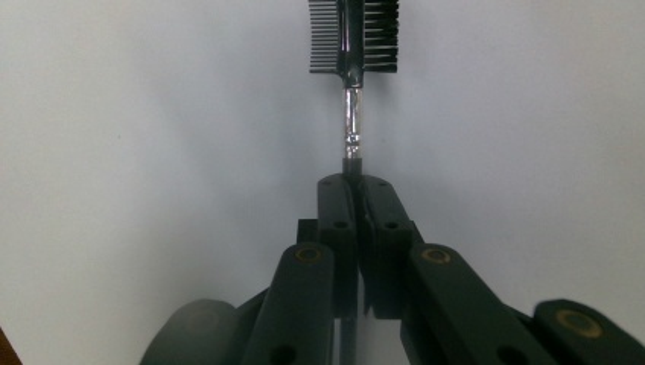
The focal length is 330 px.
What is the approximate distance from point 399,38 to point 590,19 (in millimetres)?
57

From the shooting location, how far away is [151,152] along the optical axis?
0.399ft

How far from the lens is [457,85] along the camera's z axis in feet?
0.346

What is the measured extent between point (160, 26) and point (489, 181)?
124 mm

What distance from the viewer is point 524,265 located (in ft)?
0.365

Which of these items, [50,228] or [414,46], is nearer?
[414,46]

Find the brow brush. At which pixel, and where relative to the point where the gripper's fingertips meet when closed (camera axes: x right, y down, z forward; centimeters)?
(352, 38), offset (-0.1, -4.6, -2.5)

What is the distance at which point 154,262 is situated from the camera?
0.421ft

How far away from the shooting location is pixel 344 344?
9.9cm

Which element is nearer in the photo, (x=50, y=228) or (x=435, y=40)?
(x=435, y=40)

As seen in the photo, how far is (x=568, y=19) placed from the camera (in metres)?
0.099

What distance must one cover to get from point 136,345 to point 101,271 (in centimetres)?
3.4

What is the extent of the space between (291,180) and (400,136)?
0.040 m

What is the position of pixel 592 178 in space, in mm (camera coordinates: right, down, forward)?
(87, -1, 104)

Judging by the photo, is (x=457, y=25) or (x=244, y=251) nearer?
(x=457, y=25)

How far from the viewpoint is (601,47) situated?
3.89 inches

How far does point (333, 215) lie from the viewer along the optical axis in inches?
3.09

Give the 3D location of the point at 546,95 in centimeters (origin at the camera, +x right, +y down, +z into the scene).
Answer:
(7.1, -2.7, 10.3)
